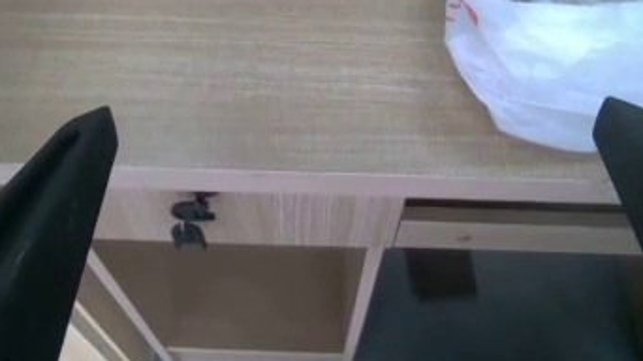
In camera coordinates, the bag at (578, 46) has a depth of 349 millimetres.
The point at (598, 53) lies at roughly 352 millimetres from the camera.
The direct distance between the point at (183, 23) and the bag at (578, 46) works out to 269 millimetres.
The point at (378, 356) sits 1056 millimetres from the camera.
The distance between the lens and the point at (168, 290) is 935 millimetres.
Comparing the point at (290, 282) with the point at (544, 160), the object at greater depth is the point at (290, 282).
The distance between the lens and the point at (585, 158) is 411 millimetres.
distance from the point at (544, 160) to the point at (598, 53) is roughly 82 millimetres
